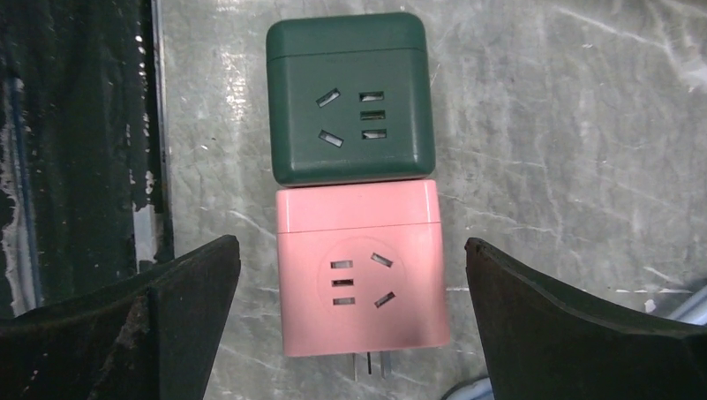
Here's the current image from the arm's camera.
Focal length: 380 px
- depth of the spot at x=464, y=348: 20.7 cm
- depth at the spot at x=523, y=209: 19.4 cm
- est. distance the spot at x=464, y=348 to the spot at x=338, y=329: 10.5 cm
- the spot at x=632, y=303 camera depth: 20.2 cm
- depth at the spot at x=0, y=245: 19.5 cm
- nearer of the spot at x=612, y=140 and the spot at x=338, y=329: the spot at x=338, y=329
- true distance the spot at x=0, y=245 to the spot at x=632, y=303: 33.0 cm
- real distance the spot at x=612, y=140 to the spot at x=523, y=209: 5.6 cm
